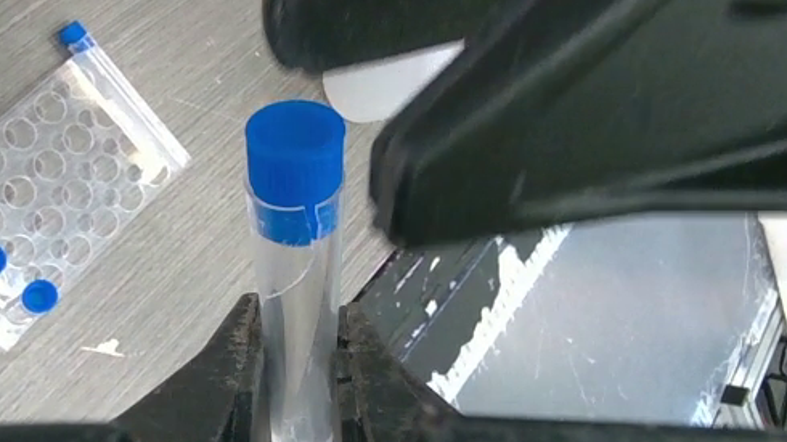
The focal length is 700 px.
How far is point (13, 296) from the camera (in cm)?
33.3
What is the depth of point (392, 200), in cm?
6.7
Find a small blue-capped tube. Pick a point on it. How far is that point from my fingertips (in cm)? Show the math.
Where the fingertips would meet: pixel (296, 313), depth ≈ 14.9 cm
Small blue-capped tube: pixel (296, 129), depth ≈ 8.7 cm
Ahead = object depth − fingertip depth = 8.7 − 14.9 = -6.2 cm
Right of the fingertips ≈ 0.1 cm
Down from the fingertips ≈ -3.0 cm
Total distance = √(ahead² + right² + down²) = √((-6.2)² + 0.1² + (-3.0)²) = 6.9 cm
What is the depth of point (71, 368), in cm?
36.1
